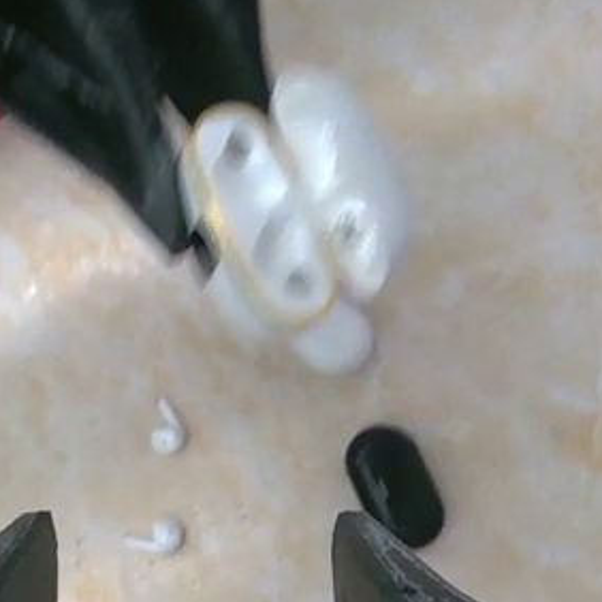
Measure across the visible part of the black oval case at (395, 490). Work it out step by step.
Physical size: about 6.7 cm
Endpoints: (367, 427), (422, 547)
Size in the image = sqrt((422 - 367)^2 + (547 - 427)^2) = 132 px
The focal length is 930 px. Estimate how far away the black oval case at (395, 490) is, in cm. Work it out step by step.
Distance from the camera = focal length * physical size / size in the image = 930 * 6.7 / 132 = 47.2 cm
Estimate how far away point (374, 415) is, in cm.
49.9
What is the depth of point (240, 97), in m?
0.22
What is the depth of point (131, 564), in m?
0.49
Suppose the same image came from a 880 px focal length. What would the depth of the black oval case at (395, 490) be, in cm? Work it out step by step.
Distance from the camera = focal length * physical size / size in the image = 880 * 6.7 / 132 = 44.7 cm
